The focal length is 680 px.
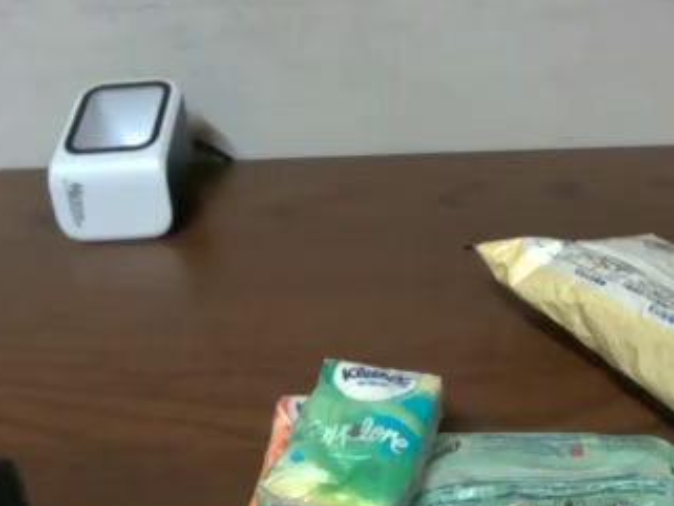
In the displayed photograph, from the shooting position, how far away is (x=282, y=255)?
1.590ft

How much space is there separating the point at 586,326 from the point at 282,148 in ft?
1.23

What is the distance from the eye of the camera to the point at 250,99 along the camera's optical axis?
1.995 ft

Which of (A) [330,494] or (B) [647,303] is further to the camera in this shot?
(B) [647,303]

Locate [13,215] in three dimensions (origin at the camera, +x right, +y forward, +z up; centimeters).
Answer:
(-27.3, 58.9, 3.2)

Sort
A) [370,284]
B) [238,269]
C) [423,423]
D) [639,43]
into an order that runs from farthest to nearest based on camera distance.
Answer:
1. [639,43]
2. [238,269]
3. [370,284]
4. [423,423]

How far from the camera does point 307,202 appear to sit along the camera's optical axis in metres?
0.55

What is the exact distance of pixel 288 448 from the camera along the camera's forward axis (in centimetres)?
25.5

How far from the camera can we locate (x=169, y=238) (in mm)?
521

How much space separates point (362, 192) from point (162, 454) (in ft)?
0.95

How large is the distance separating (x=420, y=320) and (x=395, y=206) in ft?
0.49

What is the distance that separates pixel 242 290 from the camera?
44.9 cm

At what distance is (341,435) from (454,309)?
0.17 m

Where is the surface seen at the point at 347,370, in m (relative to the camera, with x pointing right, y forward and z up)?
(0.005, 0.286, -0.050)

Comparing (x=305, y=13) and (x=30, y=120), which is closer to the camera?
(x=305, y=13)

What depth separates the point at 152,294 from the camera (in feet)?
1.49

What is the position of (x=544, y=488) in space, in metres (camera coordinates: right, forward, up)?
(0.078, 0.248, -0.088)

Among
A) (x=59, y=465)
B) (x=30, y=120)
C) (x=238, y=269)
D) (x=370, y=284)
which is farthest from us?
(x=30, y=120)

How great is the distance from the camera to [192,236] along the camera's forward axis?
0.52 m

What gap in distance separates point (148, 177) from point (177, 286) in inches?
3.37

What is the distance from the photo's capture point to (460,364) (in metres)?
0.36

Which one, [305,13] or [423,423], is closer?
[423,423]

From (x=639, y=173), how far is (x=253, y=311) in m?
0.33
